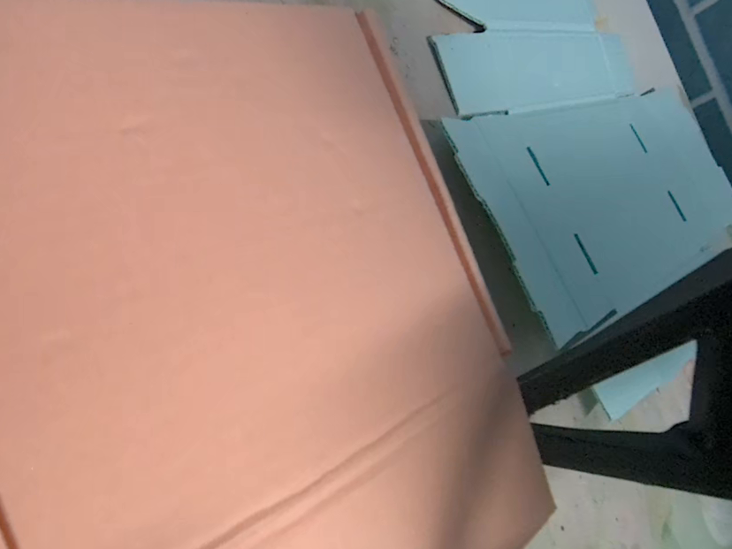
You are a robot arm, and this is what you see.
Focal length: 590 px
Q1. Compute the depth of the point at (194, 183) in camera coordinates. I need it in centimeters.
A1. 11.9cm

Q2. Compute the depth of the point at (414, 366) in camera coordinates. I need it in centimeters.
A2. 15.2cm

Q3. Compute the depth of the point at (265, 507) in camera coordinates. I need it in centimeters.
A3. 10.4cm

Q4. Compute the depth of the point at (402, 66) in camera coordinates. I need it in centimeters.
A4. 29.6cm

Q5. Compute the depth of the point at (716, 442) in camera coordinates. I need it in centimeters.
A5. 19.0cm

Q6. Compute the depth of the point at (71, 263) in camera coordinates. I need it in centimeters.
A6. 9.2cm

